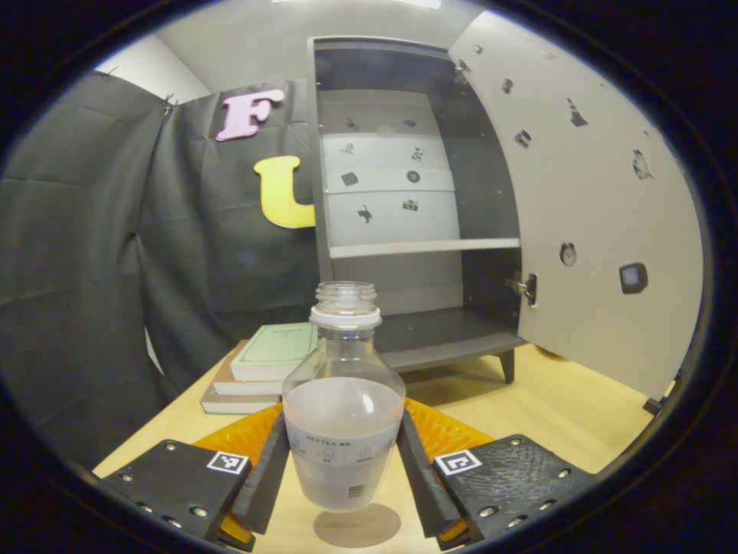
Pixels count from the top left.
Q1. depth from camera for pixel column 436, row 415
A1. Roughly 0.111 m.

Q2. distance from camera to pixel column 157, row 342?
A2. Roughly 0.673 m.

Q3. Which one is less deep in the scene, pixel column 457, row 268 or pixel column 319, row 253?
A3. Closer: pixel column 319, row 253

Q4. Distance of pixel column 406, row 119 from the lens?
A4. Around 0.643 m.

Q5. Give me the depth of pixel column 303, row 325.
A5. It's 0.678 m away.

